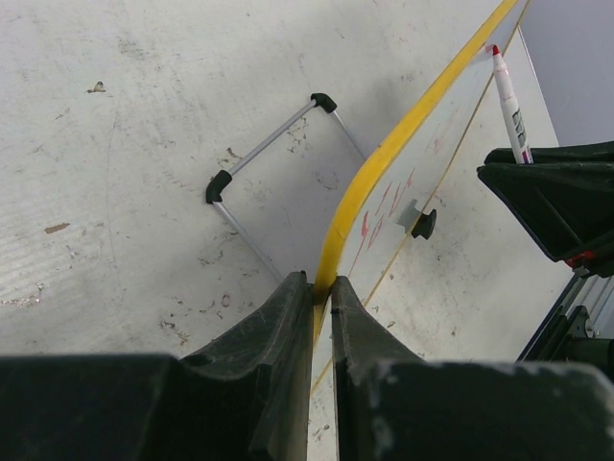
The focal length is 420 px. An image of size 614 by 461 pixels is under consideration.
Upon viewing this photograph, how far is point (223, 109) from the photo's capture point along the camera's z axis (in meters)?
0.32

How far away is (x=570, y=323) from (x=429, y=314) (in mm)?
318

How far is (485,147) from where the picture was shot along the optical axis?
537 millimetres

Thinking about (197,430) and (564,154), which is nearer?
(197,430)

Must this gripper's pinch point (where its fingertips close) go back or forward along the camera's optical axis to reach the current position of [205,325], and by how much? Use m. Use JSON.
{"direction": "forward", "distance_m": 0.138}

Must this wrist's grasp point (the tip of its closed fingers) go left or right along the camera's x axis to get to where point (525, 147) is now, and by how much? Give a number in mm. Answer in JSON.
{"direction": "right", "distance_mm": 138}

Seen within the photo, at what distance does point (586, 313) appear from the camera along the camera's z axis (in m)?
0.62

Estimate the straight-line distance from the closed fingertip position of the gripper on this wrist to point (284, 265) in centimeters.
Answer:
18.4

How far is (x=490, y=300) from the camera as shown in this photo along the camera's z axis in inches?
19.28

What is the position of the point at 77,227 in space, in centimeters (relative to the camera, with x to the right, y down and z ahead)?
(-13.5, -0.2, 25.4)

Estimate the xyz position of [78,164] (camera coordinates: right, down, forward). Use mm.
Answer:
(-138, -40, 259)

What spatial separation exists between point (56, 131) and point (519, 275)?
0.53 meters

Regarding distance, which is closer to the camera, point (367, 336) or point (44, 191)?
point (367, 336)

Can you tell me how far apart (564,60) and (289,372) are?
825 millimetres

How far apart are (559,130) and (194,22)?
693 millimetres

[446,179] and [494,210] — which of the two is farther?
[494,210]

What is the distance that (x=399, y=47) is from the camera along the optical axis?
0.46 meters

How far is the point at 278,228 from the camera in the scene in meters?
0.33

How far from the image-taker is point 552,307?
57.8cm

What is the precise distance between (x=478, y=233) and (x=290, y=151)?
275 millimetres

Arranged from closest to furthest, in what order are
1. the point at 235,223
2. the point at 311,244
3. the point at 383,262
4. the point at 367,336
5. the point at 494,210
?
1. the point at 367,336
2. the point at 235,223
3. the point at 311,244
4. the point at 383,262
5. the point at 494,210

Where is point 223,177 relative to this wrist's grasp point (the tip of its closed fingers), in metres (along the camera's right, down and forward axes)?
(-0.065, -0.057, 0.158)

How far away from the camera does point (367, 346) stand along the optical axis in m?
0.08

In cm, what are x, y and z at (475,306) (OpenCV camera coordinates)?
(19.6, 8.9, 46.8)

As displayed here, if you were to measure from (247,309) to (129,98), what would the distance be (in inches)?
6.51

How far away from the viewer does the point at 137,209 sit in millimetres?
274

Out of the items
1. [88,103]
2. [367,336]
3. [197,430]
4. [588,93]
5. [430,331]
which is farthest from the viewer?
[588,93]
